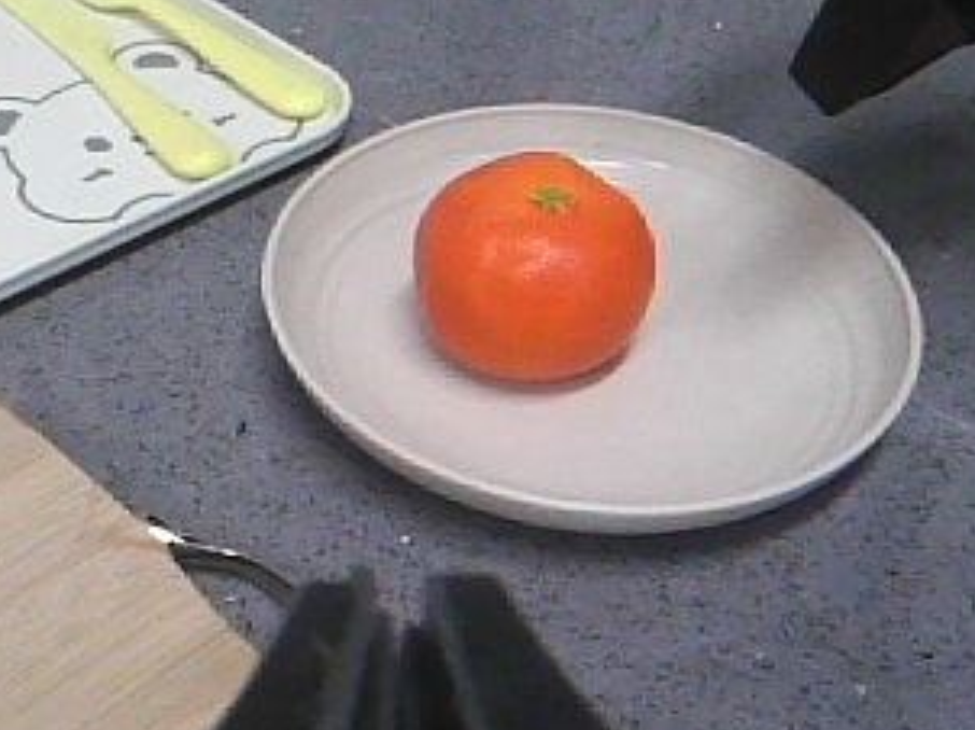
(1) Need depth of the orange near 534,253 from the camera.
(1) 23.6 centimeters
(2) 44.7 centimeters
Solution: 2
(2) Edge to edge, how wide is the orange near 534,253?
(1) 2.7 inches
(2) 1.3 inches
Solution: 1
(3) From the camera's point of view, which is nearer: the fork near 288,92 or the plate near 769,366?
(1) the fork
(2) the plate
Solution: 2
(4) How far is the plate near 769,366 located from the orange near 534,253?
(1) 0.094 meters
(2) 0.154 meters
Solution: 1
